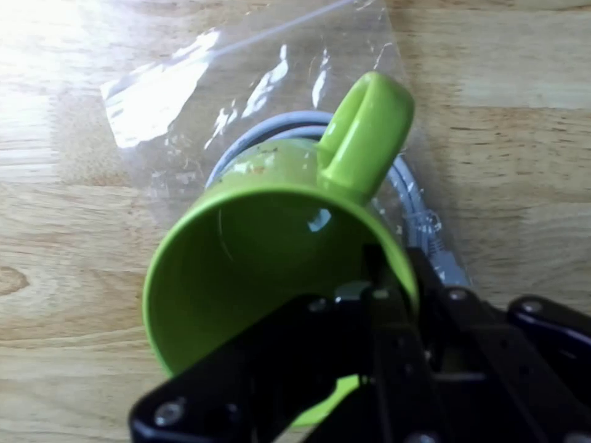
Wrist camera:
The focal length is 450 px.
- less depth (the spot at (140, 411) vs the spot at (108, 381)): the spot at (140, 411)
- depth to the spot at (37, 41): 26.2 centimeters
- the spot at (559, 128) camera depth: 24.2 centimeters
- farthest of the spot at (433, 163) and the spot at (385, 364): the spot at (433, 163)
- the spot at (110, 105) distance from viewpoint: 26.3 centimeters
